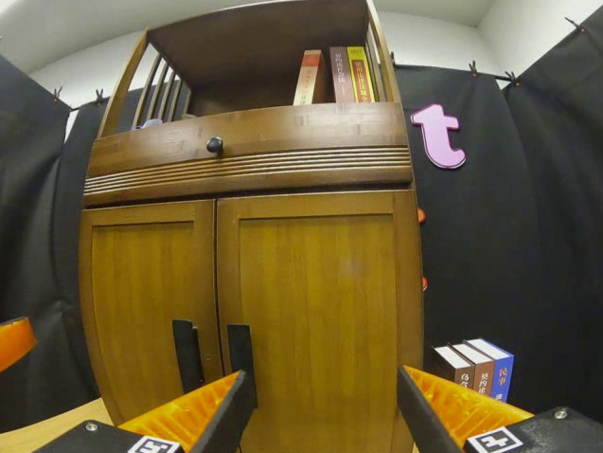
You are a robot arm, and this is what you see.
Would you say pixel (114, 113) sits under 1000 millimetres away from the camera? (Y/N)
Y
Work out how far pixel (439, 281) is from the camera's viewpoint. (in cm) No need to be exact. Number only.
89
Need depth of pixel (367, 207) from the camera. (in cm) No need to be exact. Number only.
41
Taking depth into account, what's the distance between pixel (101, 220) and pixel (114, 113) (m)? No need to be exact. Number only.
0.29
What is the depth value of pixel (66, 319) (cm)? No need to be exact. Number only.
88
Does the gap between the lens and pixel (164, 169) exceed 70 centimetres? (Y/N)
N
